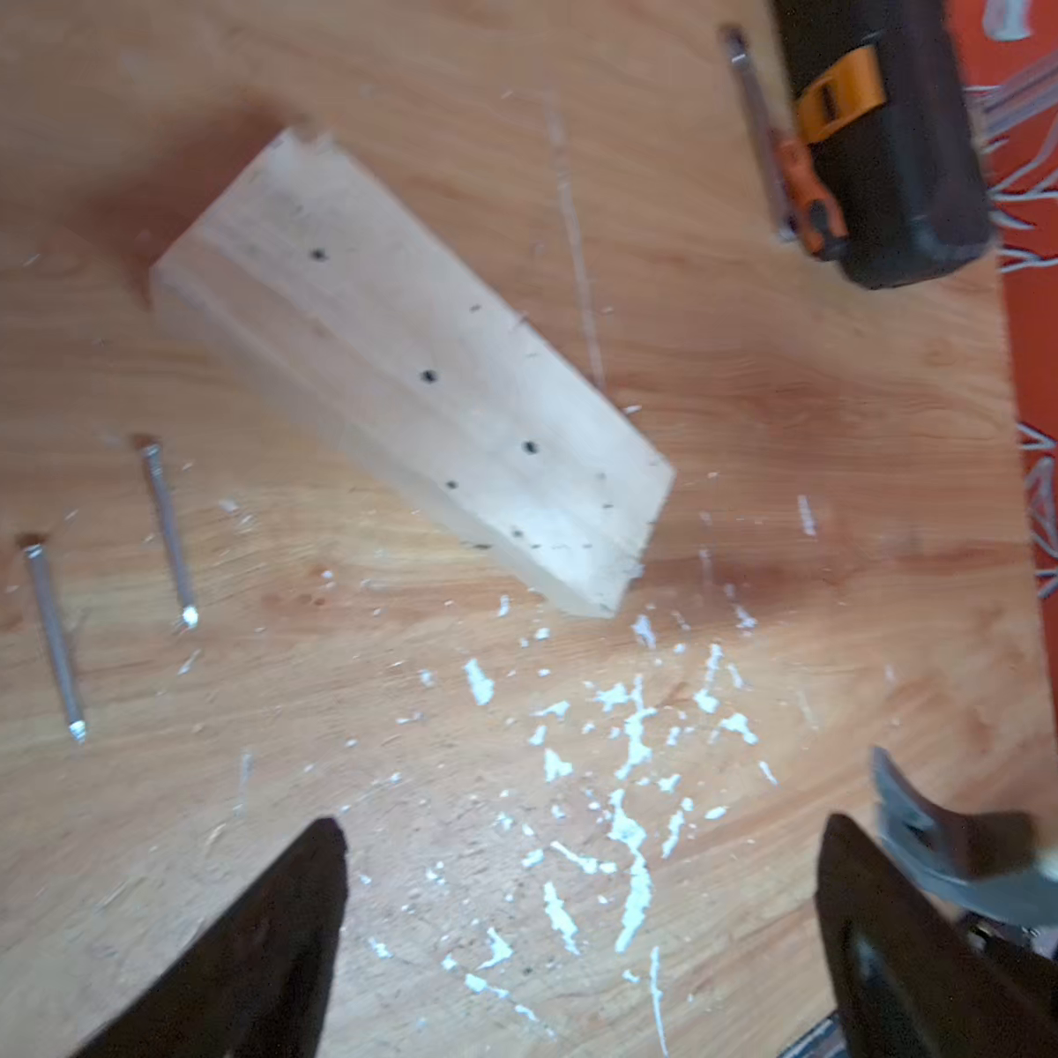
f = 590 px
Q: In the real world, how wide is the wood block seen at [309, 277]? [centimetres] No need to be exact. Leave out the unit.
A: 8
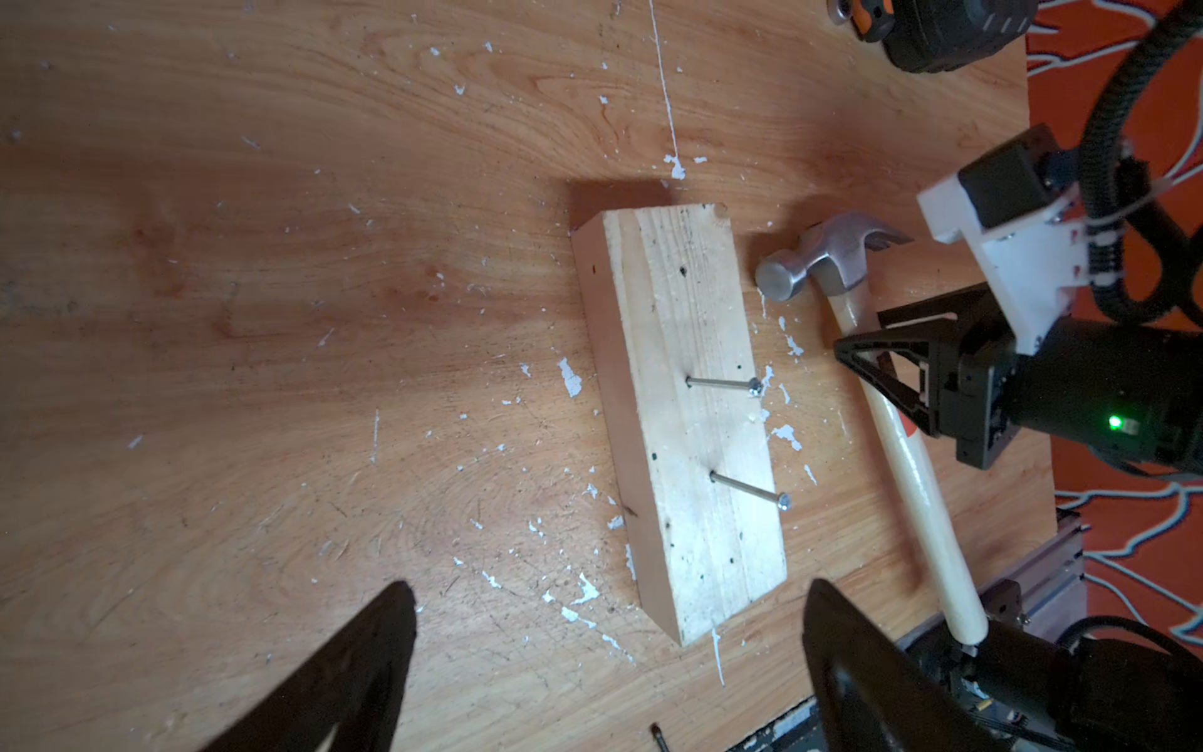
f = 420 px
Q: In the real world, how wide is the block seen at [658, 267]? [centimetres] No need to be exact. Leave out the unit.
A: 8
